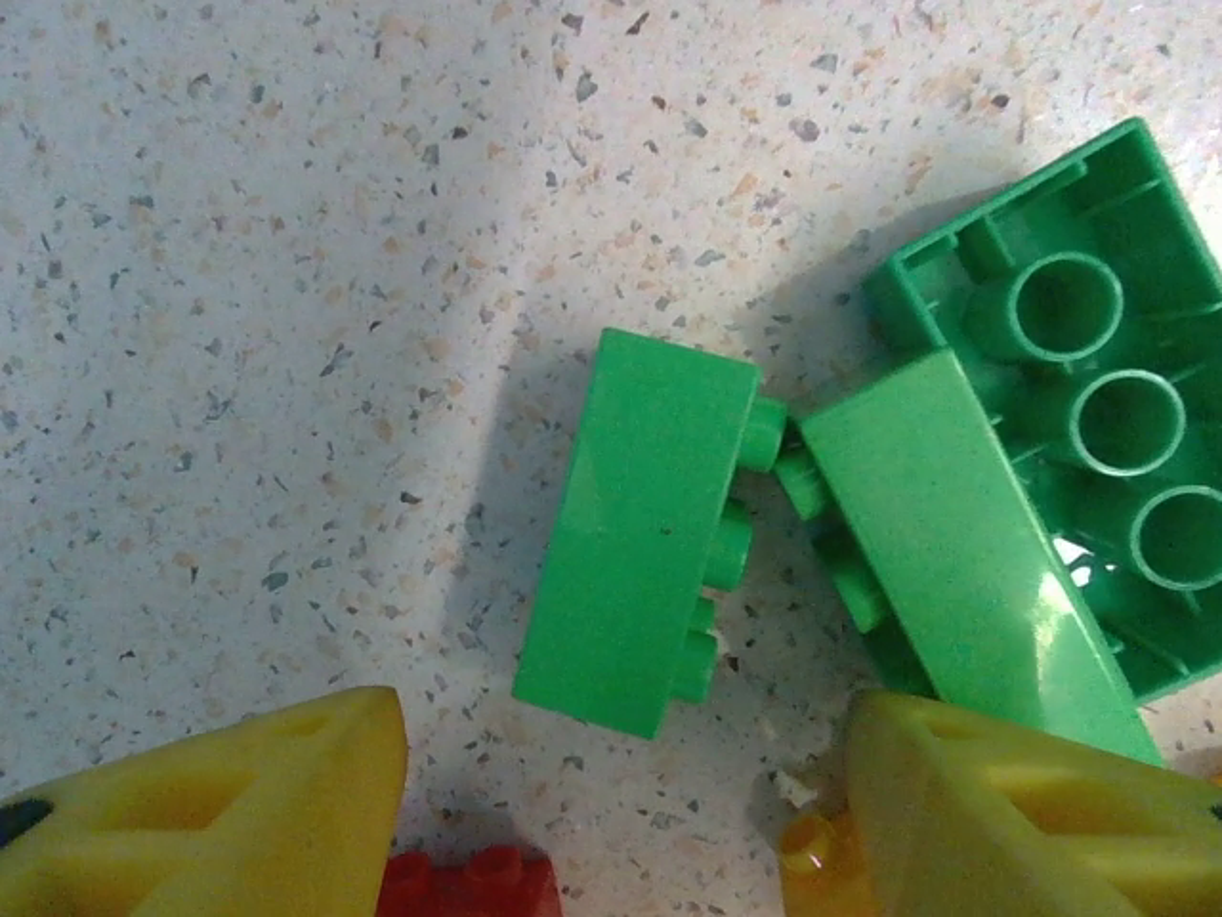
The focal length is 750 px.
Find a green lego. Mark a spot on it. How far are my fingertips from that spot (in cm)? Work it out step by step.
Where the fingertips would meet: pixel (621, 730), depth ≈ 9.3 cm
Green lego: pixel (652, 530), depth ≈ 8.8 cm
Ahead = object depth - fingertip depth = 8.8 - 9.3 = -0.5 cm
Right of the fingertips ≈ 0.4 cm
Down from the fingertips ≈ -2.6 cm
Straight-line distance = √(ahead² + right² + down²) = √((-0.5)² + 0.4² + (-2.6)²) = 2.7 cm
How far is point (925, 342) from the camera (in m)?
0.09
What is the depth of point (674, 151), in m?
0.11
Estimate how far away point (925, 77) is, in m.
0.11
